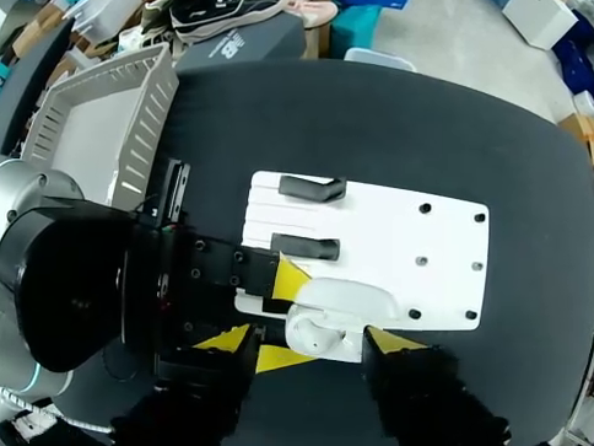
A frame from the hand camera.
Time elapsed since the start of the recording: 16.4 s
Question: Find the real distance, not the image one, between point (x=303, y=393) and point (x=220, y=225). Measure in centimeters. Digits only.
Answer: 22.5

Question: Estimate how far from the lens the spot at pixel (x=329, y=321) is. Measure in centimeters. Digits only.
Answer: 11.2

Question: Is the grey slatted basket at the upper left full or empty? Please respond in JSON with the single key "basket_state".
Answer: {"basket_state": "empty"}

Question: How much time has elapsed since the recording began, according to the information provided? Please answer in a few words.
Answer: 16.4 seconds

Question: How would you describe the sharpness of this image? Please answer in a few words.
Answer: Slightly soft, with limited fine detail.

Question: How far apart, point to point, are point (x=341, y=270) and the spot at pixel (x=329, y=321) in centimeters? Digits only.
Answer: 16.2

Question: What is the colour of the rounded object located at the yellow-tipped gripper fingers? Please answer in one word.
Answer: White

